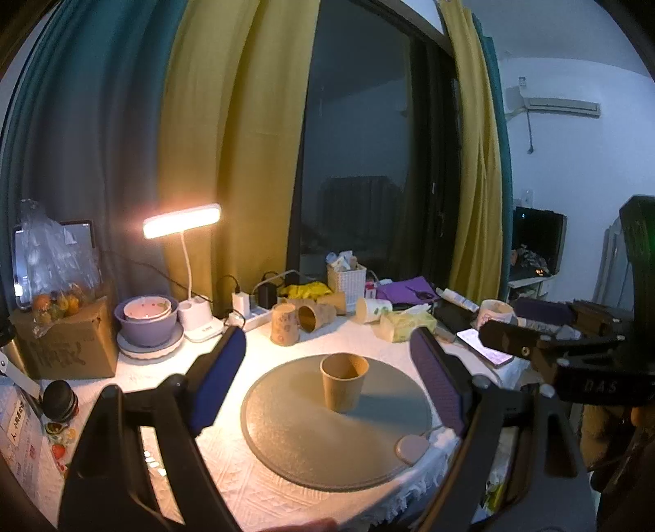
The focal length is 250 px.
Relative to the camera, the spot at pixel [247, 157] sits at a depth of 55.9cm.
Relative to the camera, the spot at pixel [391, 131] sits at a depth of 120.1cm.
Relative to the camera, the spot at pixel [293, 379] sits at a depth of 43.9cm.
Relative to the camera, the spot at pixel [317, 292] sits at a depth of 74.4cm.
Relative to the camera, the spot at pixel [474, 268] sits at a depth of 117.7cm.
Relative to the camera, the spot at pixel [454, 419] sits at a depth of 6.6cm.
